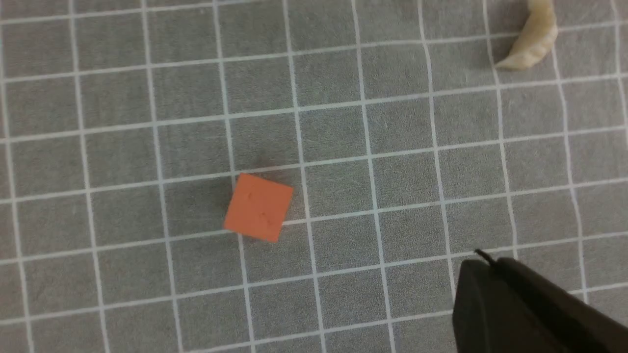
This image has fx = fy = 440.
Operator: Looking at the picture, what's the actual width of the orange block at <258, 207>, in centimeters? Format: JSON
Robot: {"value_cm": 4}
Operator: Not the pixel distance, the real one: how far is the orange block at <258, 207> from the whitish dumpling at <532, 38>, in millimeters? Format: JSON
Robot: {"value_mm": 227}
